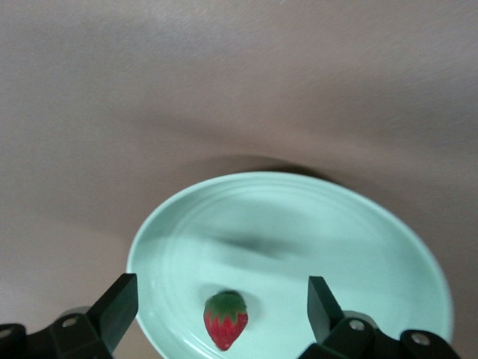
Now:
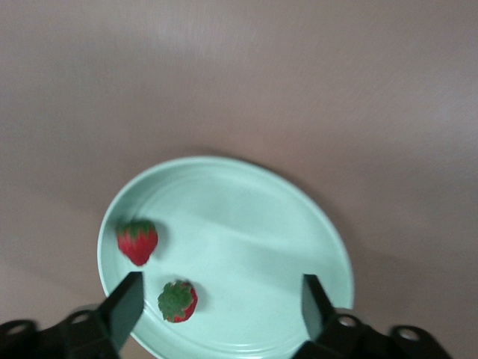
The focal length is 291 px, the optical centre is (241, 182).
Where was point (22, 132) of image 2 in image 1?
[21, 164]
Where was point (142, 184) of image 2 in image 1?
[167, 211]
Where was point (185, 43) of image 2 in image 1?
[193, 25]
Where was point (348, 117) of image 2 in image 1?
[424, 91]
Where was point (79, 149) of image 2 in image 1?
[87, 176]
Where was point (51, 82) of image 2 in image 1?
[41, 102]
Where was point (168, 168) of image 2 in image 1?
[196, 190]
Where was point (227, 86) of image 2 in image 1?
[255, 74]
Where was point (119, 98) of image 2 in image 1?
[123, 109]
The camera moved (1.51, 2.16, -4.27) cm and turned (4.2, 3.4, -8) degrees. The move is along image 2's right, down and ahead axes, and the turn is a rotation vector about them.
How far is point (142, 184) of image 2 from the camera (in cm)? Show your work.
In image 1: (167, 211)
Lens distortion: small
Without the rotation = (167, 211) rotated by (-4.2, -3.4, 8) degrees = (143, 221)
Parallax in y = 221 - 184 = 37 px
Pixels from centre = 221 - 182 = 39 px
Depth = (focal length * move down - pixels from centre * move ahead) / parallax = (291 * 2.16 - 39 * (-4.27)) / 37 = (628.56 - (-166.53)) / 37 = 795.09 / 37 = 21.5 cm
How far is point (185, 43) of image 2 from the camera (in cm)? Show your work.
In image 1: (193, 25)
Lens distortion: small
Without the rotation = (193, 25) rotated by (-4.2, -3.4, 8) degrees = (198, 44)
Parallax in x = 198 - 185 = 13 px
Pixels from centre = 198 - 241 = -43 px
Depth = (focal length * move right - pixels from centre * move ahead) / parallax = (291 * 1.51 - (-43) * (-4.27)) / 13 = (439.41 - 183.61) / 13 = 255.8 / 13 = 19.7 cm
